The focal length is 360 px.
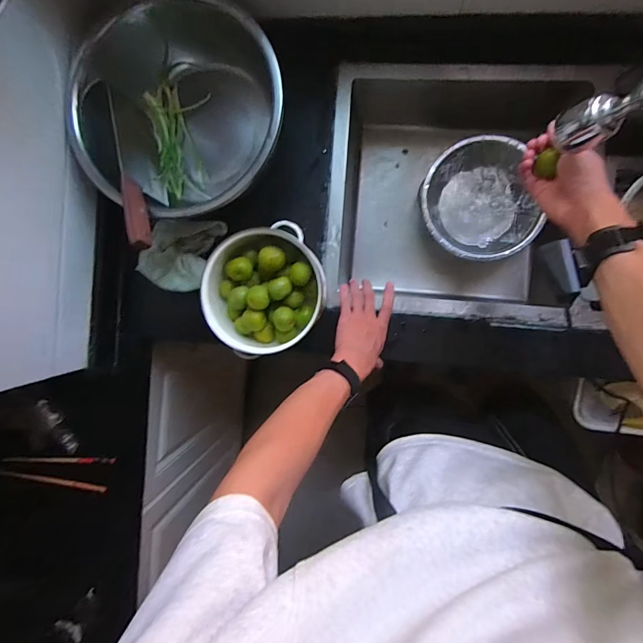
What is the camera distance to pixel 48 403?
0.701 metres

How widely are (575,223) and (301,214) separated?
420 millimetres

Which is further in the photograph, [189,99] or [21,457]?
[21,457]

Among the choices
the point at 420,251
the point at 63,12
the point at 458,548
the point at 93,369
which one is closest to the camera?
the point at 458,548

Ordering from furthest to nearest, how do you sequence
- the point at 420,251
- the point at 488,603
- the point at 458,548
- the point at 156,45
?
the point at 420,251, the point at 156,45, the point at 458,548, the point at 488,603

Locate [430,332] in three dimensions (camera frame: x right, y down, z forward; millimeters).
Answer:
(191, 17, 626)

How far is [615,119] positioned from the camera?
0.334m

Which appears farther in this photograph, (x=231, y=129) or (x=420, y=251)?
(x=420, y=251)

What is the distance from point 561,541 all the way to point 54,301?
0.748 metres

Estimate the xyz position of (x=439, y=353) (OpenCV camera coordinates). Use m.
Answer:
(0.207, 0.053, 0.630)

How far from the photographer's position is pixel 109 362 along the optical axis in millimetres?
732

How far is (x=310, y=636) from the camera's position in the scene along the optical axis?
0.816 feet

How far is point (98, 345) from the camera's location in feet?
2.323

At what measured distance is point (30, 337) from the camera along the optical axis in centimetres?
57.9

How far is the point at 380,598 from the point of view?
0.945 feet

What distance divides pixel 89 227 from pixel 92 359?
238 millimetres

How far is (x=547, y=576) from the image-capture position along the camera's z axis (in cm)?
31.4

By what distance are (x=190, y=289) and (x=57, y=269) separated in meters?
0.195

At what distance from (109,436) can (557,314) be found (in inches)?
35.67

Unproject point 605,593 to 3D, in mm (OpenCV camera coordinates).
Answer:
(254, 241, 325)

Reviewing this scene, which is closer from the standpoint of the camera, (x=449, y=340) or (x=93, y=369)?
(x=449, y=340)

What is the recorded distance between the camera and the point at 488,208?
0.676 m

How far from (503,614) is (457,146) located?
68.8 centimetres
